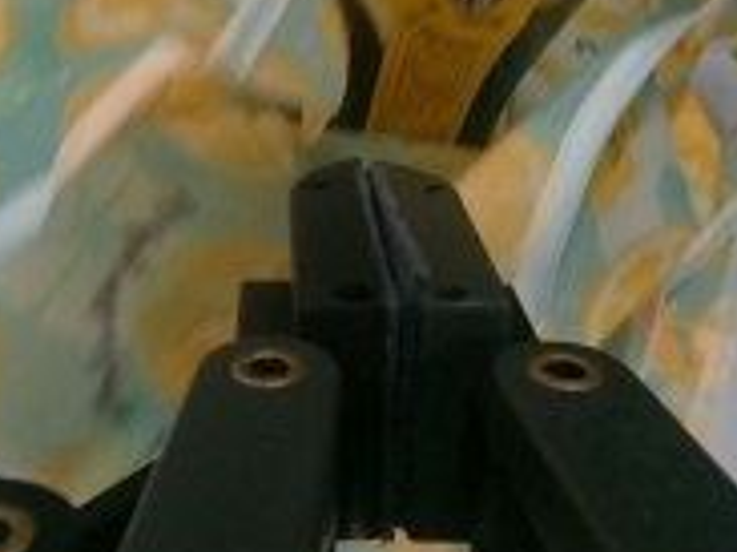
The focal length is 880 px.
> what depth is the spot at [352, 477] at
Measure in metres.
Its depth is about 0.09 m.
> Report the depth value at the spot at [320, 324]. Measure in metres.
The depth is 0.09 m.
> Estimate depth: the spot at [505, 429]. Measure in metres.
0.08 m.
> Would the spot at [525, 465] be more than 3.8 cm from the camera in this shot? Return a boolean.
True
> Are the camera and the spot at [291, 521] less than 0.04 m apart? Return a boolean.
False
